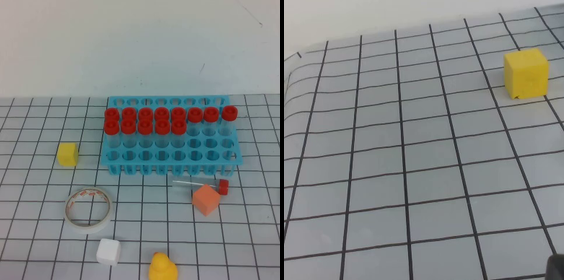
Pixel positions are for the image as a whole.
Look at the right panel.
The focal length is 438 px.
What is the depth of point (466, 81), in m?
0.503
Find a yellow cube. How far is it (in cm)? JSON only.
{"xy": [525, 72], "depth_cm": 44.0}
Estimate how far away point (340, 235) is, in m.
0.341
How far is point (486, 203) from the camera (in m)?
0.347
